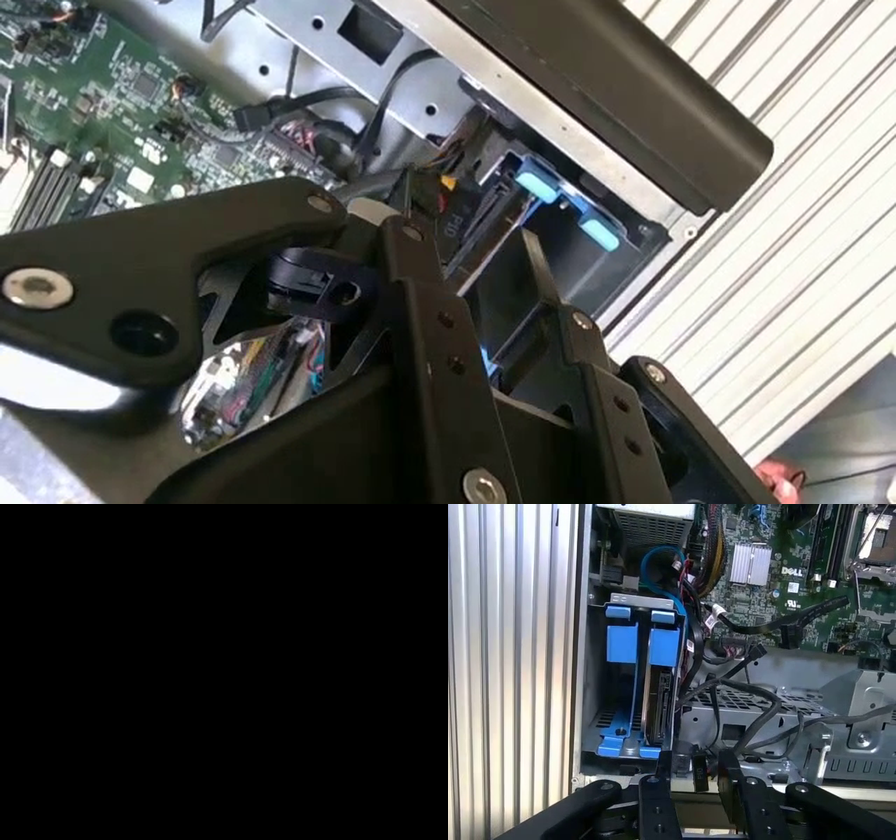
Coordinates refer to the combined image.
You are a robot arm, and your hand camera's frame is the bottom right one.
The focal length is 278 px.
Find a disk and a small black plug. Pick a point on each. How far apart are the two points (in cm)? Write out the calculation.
Disk: at (660, 693), depth ≈ 21.3 cm
Small black plug: at (701, 774), depth ≈ 16.5 cm
Gap across the image ≈ 5.3 cm
Depth gap = 21.3 - 16.5 = 4.8 cm
Total distance = √(gap across the image² + depth gap²) = √(5.3² + 4.8²) = 7.2 cm
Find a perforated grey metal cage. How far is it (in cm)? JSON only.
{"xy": [753, 704], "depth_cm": 30.5}
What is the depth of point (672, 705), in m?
0.219
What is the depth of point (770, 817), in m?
0.084
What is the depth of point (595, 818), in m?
0.097
